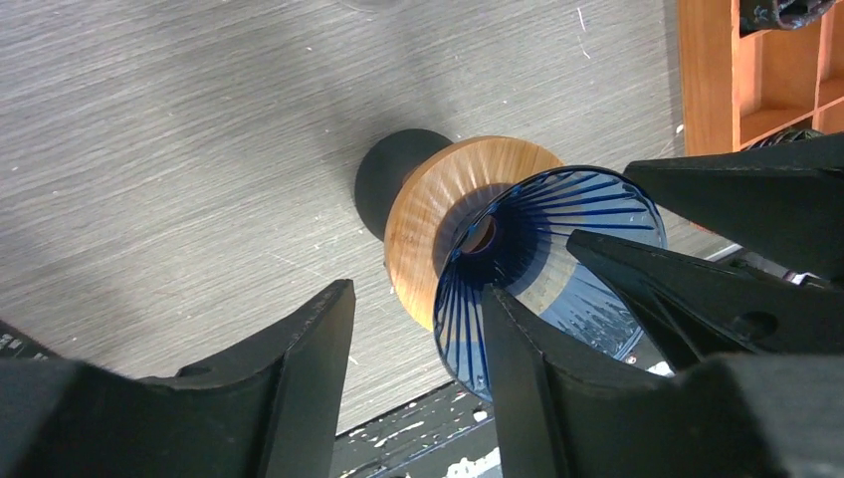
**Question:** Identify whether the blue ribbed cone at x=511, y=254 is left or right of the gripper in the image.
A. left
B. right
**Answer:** B

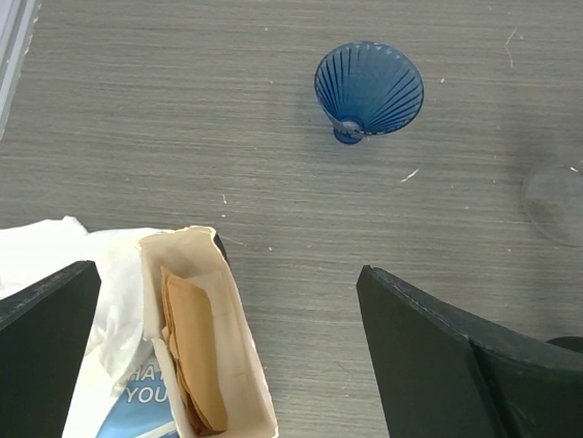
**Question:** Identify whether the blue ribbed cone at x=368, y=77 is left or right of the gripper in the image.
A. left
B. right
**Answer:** B

